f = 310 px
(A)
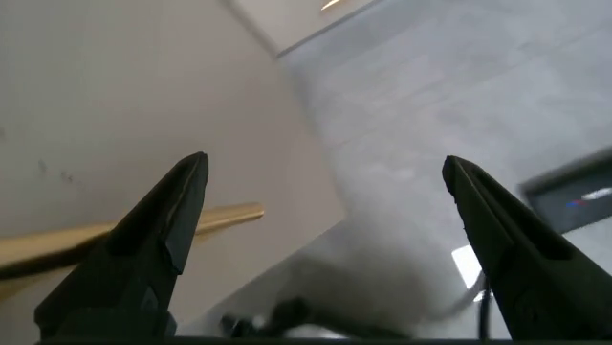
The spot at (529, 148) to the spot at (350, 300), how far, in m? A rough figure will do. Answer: Approx. 0.50m.
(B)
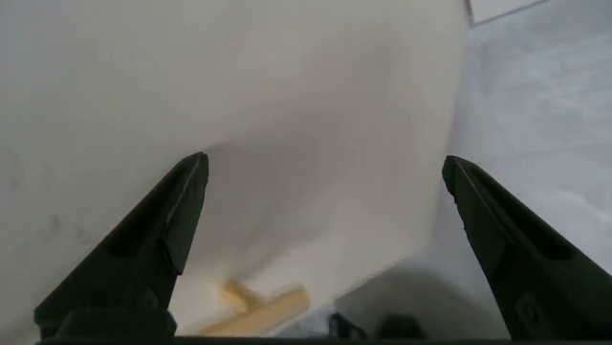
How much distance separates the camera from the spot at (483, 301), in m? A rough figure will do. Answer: Approx. 0.58m.
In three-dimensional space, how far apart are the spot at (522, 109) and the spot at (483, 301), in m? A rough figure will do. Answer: Approx. 0.36m.
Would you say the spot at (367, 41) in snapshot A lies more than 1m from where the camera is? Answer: No.
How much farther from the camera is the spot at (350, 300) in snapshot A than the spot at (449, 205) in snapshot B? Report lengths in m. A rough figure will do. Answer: 0.10m.
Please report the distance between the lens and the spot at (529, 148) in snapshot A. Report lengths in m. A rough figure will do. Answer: Approx. 0.64m.
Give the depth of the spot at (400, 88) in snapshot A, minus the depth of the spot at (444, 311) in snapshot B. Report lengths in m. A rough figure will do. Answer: 0.11m.
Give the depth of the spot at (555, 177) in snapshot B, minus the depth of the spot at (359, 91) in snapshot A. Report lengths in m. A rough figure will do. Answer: -0.21m.
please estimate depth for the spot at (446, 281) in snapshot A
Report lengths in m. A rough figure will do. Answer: Approx. 0.67m.
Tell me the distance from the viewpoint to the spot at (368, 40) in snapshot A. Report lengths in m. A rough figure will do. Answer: Approx. 0.75m.
